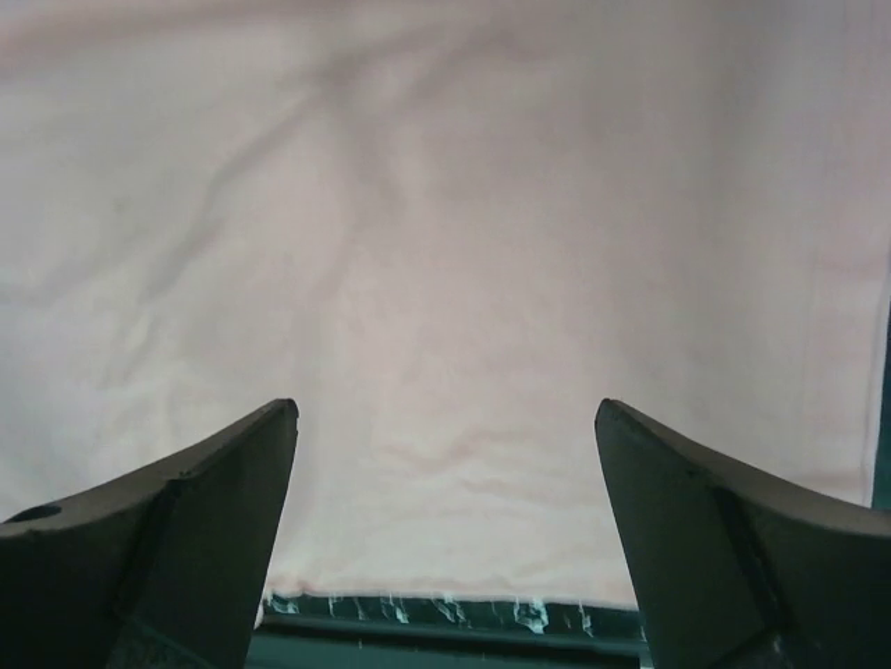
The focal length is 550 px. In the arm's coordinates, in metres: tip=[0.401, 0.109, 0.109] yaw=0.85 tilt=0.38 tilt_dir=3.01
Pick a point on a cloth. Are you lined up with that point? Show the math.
Cloth: pixel (453, 223)
Where the gripper would land: (498, 262)
Error right in the picture ≈ -0.020 m
Error up in the picture ≈ 0.016 m
Picture right, in the arm's axes = (cos(yaw), sin(yaw)) = (cos(0.85), sin(0.85)) = (0.660, 0.751)
Picture up, in the arm's axes = (-sin(yaw), cos(yaw)) = (-0.751, 0.660)
Move = error right × picture right + error up × picture up = -0.020 × (0.660, 0.751) + 0.016 × (-0.751, 0.660) = (-0.025, -0.004) m
Goal = tip + move = (0.401, 0.109) + (-0.025, -0.004) = (0.376, 0.105) m
Distance to move = √((-0.025)² + (-0.004)²) = 0.025 m
Lined up (within 0.02 m)? 0.025 ≥ 0.02, so no
